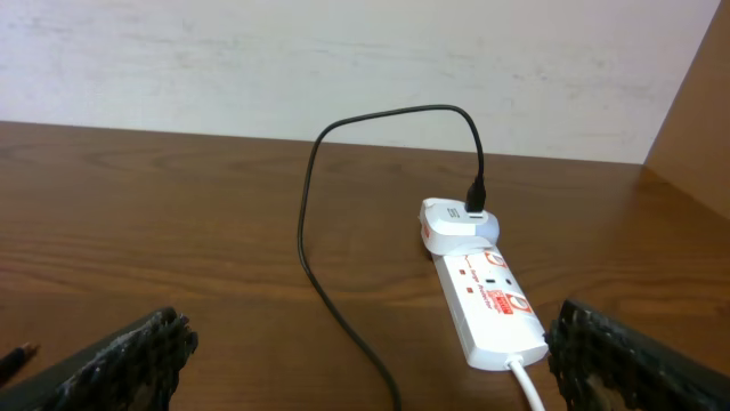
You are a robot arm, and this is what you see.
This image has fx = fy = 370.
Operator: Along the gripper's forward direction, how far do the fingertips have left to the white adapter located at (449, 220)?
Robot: Approximately 9.3 inches.
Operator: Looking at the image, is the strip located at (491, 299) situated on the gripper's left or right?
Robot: Confirmed: right.
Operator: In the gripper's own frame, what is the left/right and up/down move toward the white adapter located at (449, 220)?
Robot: You'd move 3.2 inches to the right and 3.4 inches down.
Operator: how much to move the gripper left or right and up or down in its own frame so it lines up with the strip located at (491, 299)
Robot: The alignment correction needed for the strip located at (491, 299) in the gripper frame is 4.1 inches to the right and 4.9 inches down.
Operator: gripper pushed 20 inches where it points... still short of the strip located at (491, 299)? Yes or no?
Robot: no
